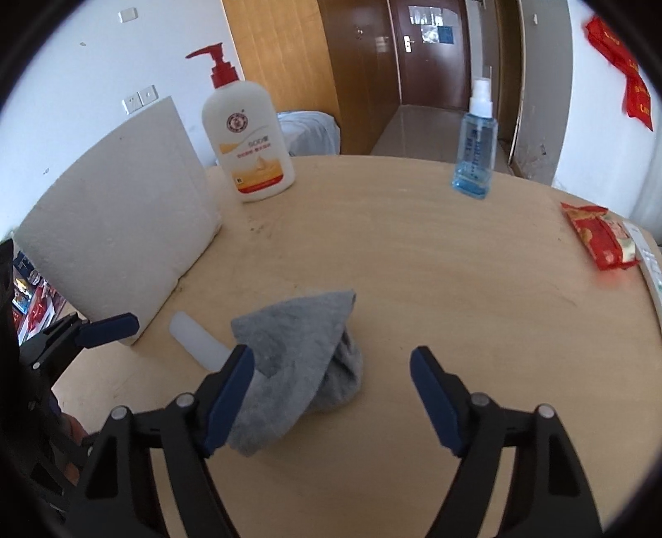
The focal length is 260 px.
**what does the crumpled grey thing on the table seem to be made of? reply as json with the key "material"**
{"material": "fabric"}

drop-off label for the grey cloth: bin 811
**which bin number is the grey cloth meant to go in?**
bin 811

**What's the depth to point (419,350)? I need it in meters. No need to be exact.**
0.10

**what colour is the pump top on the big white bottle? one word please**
red

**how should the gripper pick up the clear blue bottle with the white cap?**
grip it gently around the body and keep it upright, without pressing down on the top.

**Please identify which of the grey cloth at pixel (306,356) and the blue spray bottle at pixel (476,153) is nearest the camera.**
grey cloth

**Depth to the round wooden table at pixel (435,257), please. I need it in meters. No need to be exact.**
0.19

